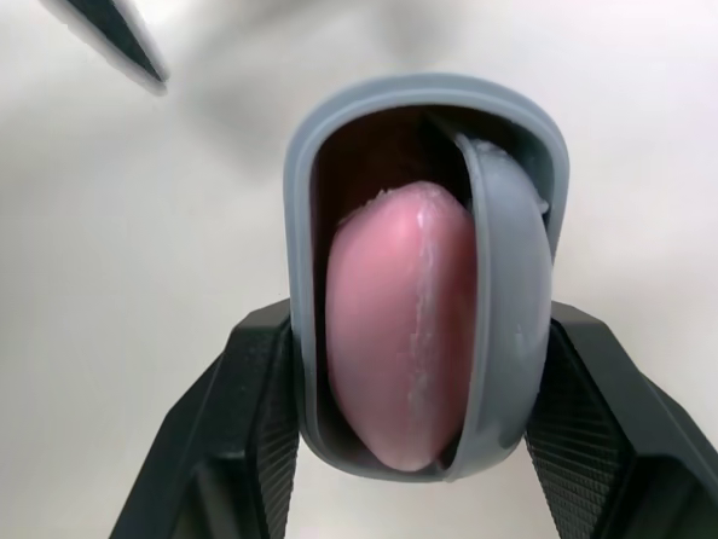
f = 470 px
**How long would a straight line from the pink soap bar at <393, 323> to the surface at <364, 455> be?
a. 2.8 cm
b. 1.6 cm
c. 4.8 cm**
a

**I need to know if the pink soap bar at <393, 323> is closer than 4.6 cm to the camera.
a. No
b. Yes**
a

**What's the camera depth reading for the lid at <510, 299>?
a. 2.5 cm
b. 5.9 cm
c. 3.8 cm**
b

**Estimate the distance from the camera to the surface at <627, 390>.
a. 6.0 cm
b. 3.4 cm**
a

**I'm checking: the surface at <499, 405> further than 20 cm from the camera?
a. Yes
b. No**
b

